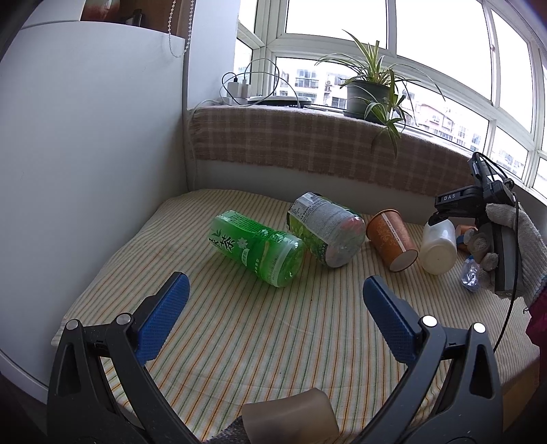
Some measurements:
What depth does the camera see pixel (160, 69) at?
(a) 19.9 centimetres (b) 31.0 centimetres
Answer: b
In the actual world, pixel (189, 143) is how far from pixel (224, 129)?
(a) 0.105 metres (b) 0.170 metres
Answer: a
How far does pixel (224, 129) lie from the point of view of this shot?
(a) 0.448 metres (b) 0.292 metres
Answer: a
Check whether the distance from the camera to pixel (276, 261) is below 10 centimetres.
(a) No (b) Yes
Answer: a
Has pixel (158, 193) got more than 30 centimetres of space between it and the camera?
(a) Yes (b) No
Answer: a
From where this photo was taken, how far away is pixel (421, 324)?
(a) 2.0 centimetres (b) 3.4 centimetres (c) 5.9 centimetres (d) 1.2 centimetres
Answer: c
